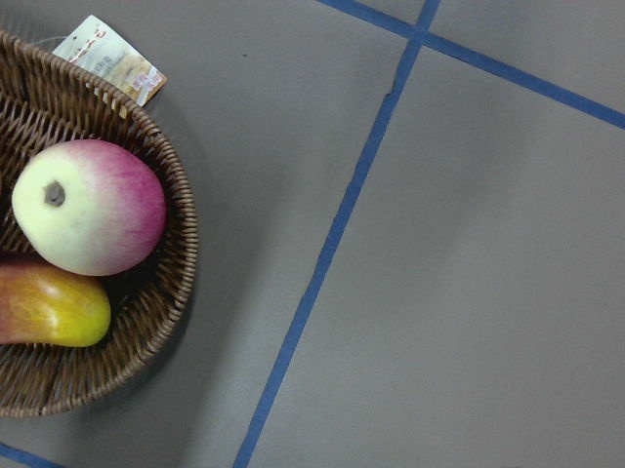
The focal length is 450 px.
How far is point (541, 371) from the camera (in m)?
0.33
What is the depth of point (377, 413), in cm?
33.3
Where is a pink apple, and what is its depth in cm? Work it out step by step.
Pixel: (88, 202)
Edge pixels: (37, 154), (143, 260)
Apparent size = sqrt((143 - 37)^2 + (260 - 154)^2) = 150 px
Actual size ≈ 8.2 cm
Distance = focal length * actual size / apparent size = 450 * 8.2 / 150 = 24.6 cm
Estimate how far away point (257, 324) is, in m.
0.33
